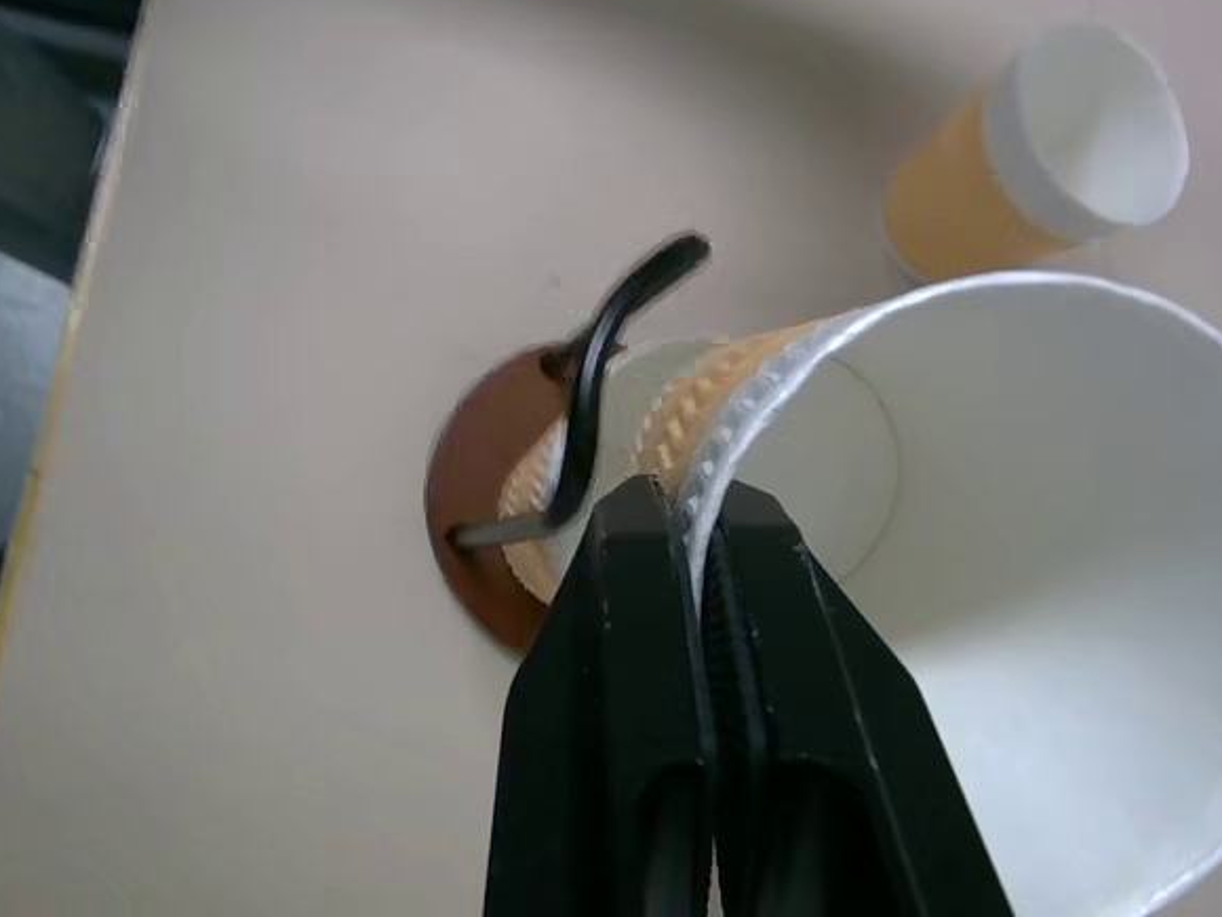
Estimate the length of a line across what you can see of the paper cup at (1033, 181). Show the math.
Real size: about 6.4 cm
Opposite edges: (1000, 79), (1057, 251)
Apparent size = sqrt((1057 - 1000)^2 + (251 - 79)^2) = 181 px
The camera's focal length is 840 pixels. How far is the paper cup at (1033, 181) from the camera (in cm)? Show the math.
Distance from the camera = focal length * real size / apparent size = 840 * 6.4 / 181 = 29.7 cm
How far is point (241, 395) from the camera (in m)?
0.258
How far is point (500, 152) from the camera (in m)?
0.304
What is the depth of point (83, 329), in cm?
24.8
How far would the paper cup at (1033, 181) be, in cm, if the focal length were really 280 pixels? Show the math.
Distance from the camera = focal length * real size / apparent size = 280 * 6.4 / 181 = 9.9 cm
